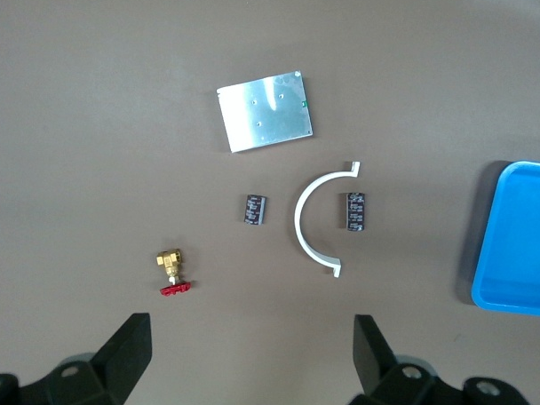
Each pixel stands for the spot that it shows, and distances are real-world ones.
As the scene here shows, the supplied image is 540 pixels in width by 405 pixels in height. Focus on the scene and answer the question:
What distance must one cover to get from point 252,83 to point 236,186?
0.171m

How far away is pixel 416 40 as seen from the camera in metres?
0.546

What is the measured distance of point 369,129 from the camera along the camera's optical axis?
1.872 ft

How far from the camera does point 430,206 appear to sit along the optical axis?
59.3cm

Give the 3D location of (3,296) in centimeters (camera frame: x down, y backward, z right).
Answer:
(16.9, -61.9, -47.9)

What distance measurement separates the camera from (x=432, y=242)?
0.605 meters

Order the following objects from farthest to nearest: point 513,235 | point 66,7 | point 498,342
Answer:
point 498,342 > point 513,235 > point 66,7

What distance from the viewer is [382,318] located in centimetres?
63.0

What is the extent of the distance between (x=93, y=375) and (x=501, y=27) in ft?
2.277

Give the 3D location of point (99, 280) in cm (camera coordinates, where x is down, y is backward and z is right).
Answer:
(13.9, -61.5, -30.6)

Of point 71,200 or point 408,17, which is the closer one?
point 408,17

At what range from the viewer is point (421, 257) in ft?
1.999

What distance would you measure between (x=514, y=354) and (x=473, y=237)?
25.4 centimetres

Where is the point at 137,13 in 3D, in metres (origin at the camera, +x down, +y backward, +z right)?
(-0.296, -0.539, -0.208)

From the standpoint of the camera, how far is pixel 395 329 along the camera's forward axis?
63.4 centimetres

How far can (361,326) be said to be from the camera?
0.455 ft

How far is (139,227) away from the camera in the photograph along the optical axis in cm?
60.0

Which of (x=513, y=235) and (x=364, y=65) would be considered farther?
(x=513, y=235)

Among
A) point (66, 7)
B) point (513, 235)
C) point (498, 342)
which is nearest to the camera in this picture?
point (66, 7)

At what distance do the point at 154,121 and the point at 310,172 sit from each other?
273mm

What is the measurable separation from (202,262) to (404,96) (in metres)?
0.443

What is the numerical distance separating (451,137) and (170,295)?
0.562m
